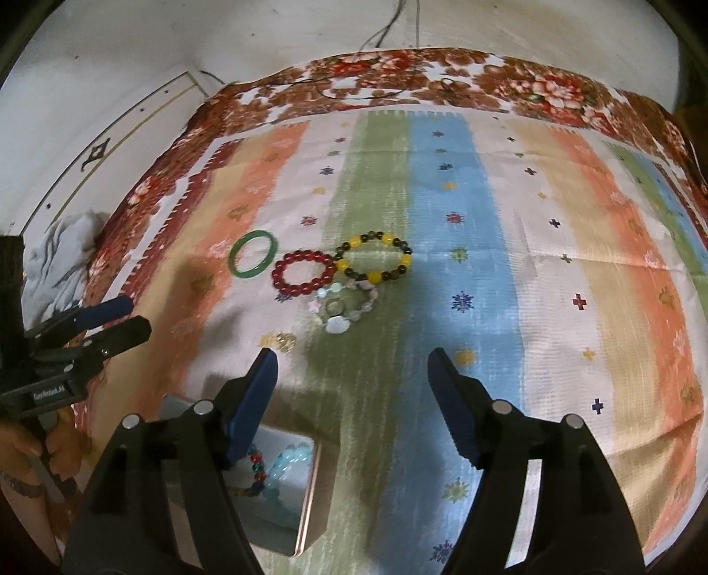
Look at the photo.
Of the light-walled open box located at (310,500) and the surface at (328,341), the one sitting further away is the surface at (328,341).
